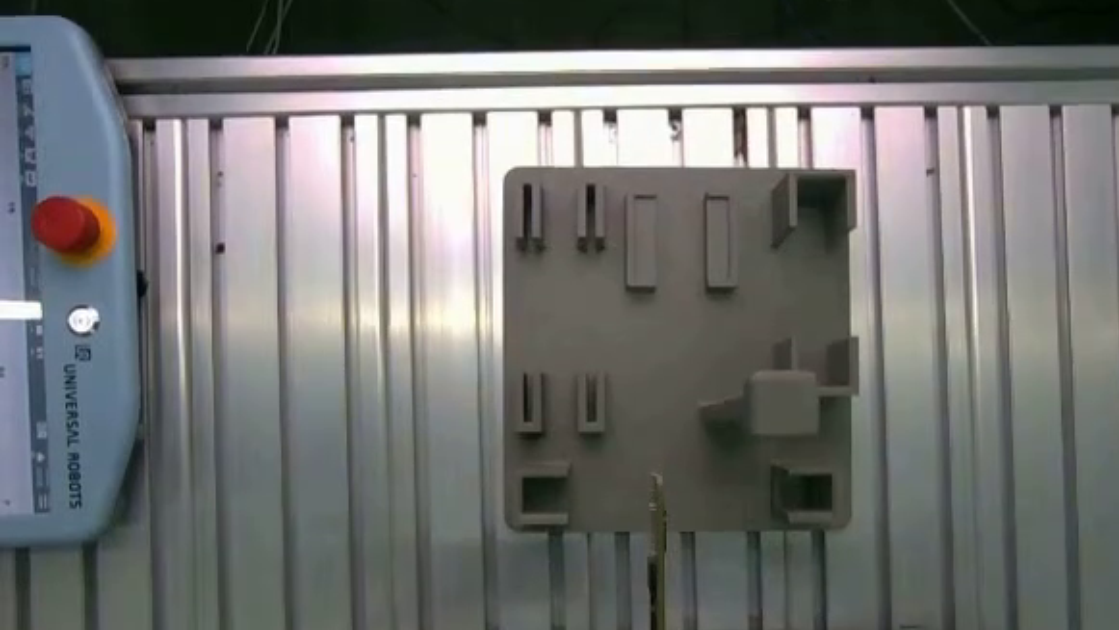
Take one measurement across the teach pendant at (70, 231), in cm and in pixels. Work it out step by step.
True size ~ 29.3 cm
Edge pixels: (70, 22), (70, 544)
Size in pixels = 544 - 22 = 522 px
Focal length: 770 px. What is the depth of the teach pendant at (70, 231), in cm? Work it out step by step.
Depth = focal length * true size / size in pixels = 770 * 29.3 / 522 = 43.2 cm
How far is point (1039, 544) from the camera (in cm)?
46.6
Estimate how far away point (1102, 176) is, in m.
0.473
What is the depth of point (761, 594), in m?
0.461
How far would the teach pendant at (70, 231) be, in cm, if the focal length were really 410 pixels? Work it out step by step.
Depth = focal length * true size / size in pixels = 410 * 29.3 / 522 = 23.0 cm
